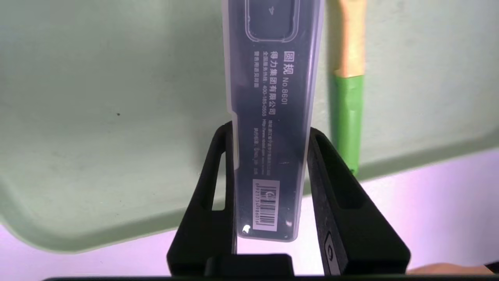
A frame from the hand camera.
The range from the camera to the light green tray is 5.9 in.
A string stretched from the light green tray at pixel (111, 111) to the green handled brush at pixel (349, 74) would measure 5.7 in.
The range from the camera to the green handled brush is 5.8 in.
